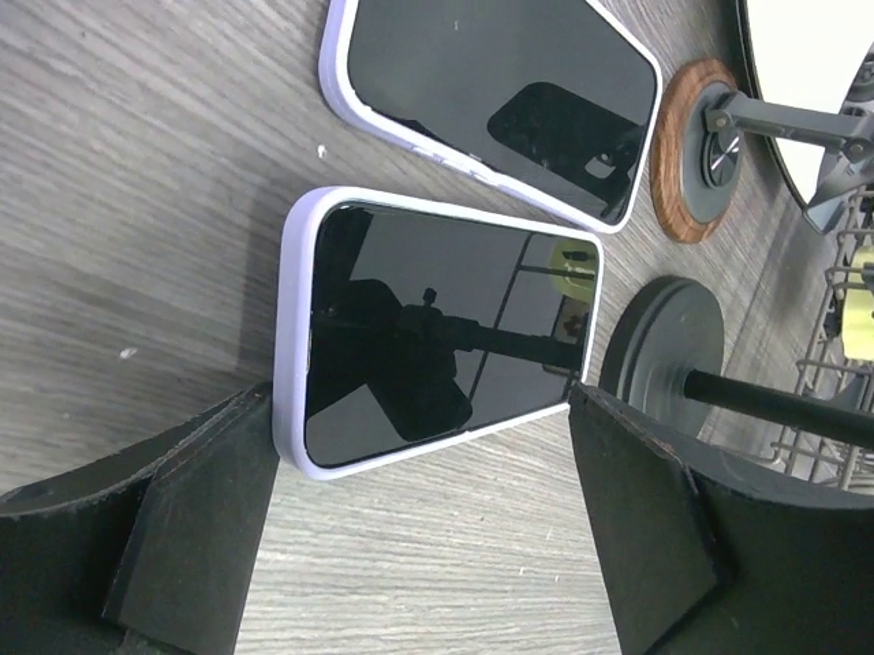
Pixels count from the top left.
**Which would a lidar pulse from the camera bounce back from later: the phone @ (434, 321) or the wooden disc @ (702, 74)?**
the wooden disc

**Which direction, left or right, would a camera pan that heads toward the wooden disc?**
right

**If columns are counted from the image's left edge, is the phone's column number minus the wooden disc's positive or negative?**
negative

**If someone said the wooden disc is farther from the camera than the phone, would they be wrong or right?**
right

